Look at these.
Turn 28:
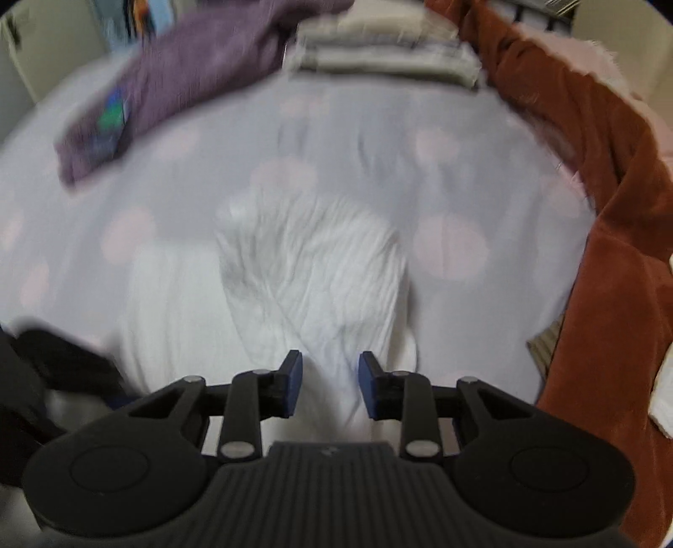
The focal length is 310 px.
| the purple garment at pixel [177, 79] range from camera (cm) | 35.7 |
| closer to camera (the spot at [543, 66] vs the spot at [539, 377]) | spot at [539, 377] |
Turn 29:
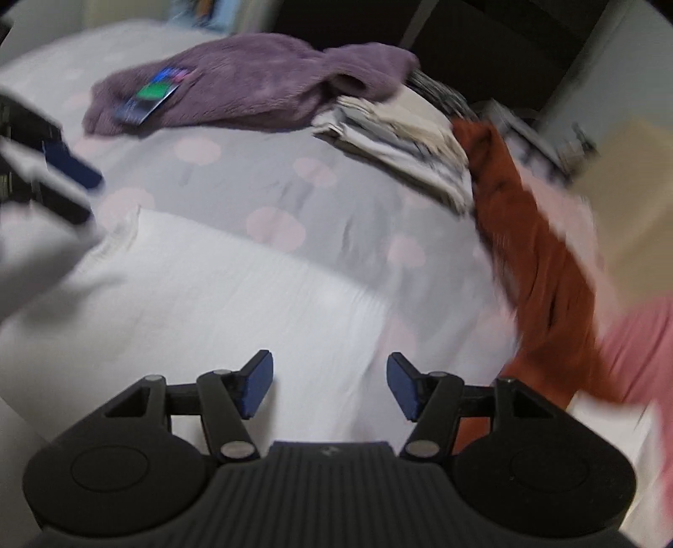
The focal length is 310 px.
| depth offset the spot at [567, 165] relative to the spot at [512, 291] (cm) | 50.5 |
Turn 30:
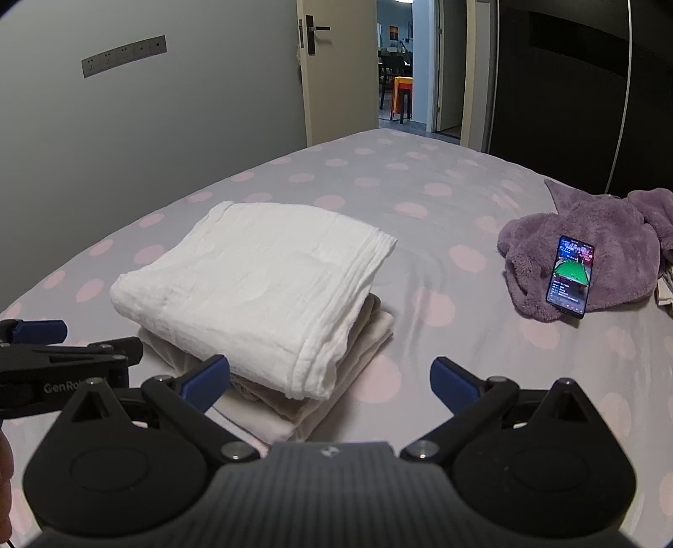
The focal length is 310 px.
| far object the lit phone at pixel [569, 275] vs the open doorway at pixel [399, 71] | open doorway |
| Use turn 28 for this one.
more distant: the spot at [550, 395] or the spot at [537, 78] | spot at [537, 78] |
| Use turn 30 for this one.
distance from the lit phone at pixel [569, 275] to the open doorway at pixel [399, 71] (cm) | 413.0 |
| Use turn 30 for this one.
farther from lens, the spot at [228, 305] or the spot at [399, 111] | spot at [399, 111] |
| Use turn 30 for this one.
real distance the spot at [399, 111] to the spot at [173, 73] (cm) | 298.9 |
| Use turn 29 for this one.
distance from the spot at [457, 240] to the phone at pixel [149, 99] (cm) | 55.7 |
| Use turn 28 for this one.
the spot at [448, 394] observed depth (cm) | 8.6 |
